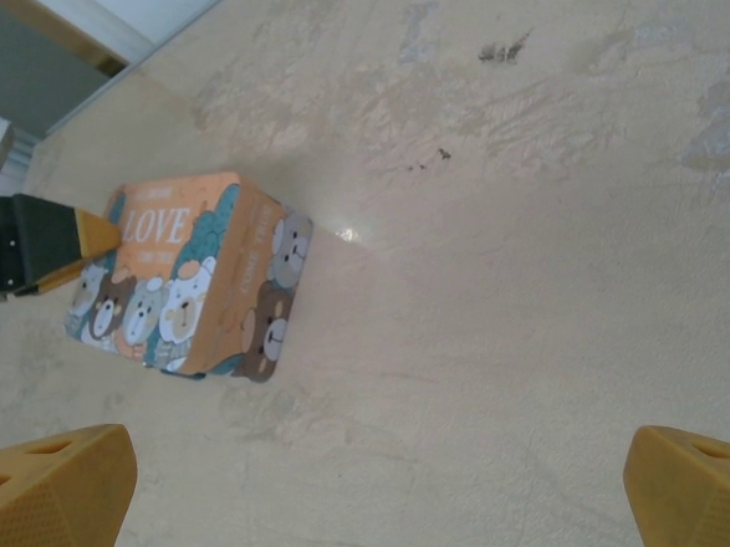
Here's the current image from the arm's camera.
The point at (447, 159) vs the point at (608, 446): is the first one farther from the camera? Return a boolean.
Answer:
true
The point at (643, 297) vs the point at (220, 298): is the first one farther from the camera? Return a boolean.
Answer:
false
The point at (82, 520) vs the point at (453, 5): is the first one farther from the camera? Return a boolean.
Answer:
false
The point at (379, 75) closer than 900 mm to the lens? Return a boolean.
Answer:
true
Find the real distance, not the image one, between the point at (447, 159) and the point at (379, 75). [millimetres]
Answer:
109 mm
